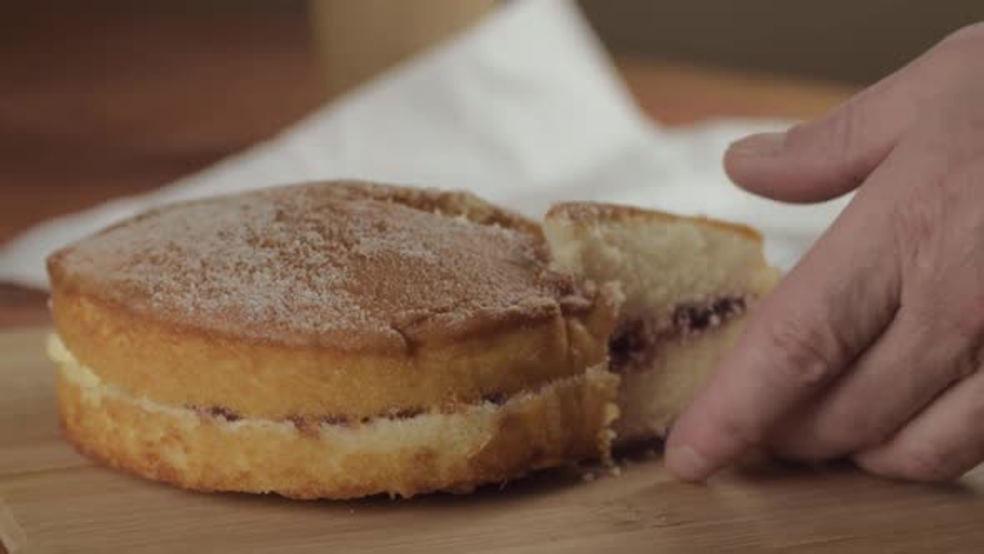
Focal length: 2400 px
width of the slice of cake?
Around 6.5 centimetres.
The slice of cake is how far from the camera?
Around 78.8 centimetres.
